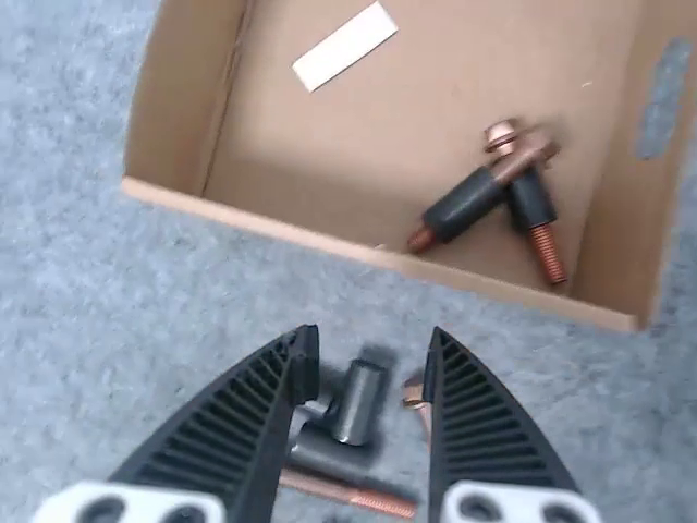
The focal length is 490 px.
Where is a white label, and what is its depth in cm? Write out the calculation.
Location: (345, 47)
Endpoints: (333, 32), (355, 62)
Size in pixels = sqrt((355 - 333)**2 + (62 - 32)**2) = 37 px
Actual size ~ 1.9 cm
Distance = focal length * actual size / size in pixels = 490 * 1.9 / 37 = 25.2 cm
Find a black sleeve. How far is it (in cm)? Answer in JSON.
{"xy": [359, 401], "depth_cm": 21.9}
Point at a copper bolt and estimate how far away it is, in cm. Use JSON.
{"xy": [349, 496], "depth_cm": 22.2}
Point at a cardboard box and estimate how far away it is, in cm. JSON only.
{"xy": [173, 121], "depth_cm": 21.0}
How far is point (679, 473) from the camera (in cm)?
21.7
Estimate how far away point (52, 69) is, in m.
0.264
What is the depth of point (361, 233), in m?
0.237
